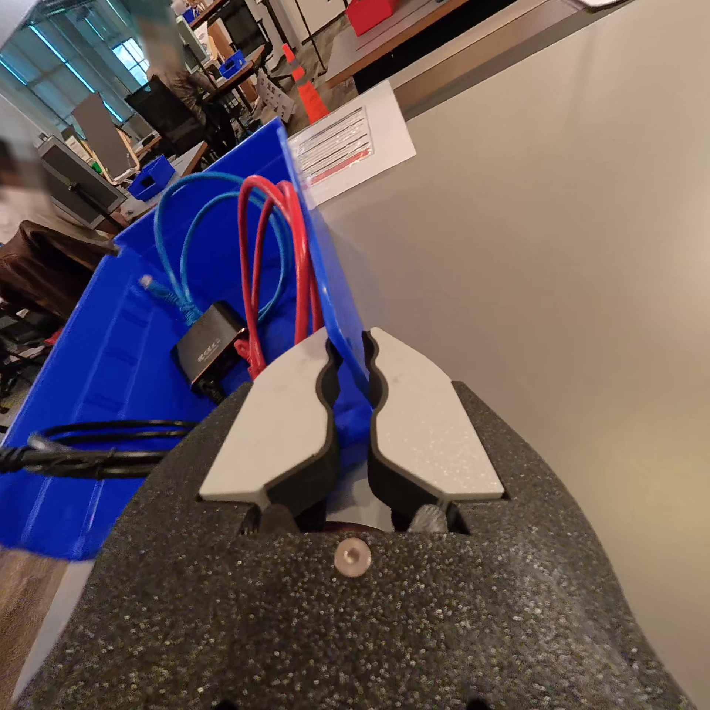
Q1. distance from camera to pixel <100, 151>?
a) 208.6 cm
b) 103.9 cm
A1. a

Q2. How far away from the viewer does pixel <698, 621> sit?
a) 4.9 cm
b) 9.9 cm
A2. b

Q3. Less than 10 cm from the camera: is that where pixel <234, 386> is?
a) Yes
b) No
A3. b

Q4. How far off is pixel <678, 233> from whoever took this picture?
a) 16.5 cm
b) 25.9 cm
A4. a

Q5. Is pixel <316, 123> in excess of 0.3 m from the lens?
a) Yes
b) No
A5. a

